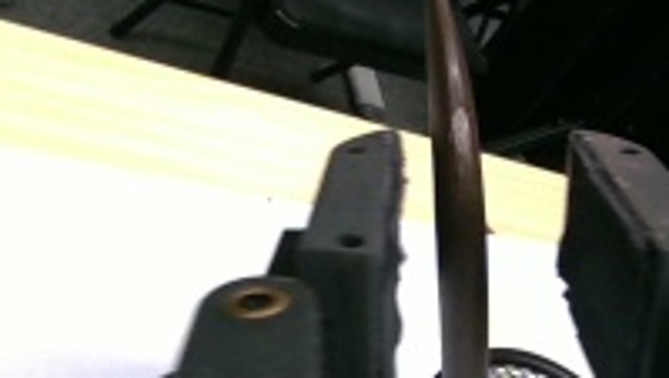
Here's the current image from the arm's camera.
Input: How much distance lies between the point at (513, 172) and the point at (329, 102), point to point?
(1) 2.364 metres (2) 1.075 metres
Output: 2
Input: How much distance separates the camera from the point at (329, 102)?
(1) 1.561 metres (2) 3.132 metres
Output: 1
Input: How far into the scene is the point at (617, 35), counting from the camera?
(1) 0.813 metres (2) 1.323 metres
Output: 2
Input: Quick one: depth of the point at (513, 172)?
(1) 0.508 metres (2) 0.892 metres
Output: 1
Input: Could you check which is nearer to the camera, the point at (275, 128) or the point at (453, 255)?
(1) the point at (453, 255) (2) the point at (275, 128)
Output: 1
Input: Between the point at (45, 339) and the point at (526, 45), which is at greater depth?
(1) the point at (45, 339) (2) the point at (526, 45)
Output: 2
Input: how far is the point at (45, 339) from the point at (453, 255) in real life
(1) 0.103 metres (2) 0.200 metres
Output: 2
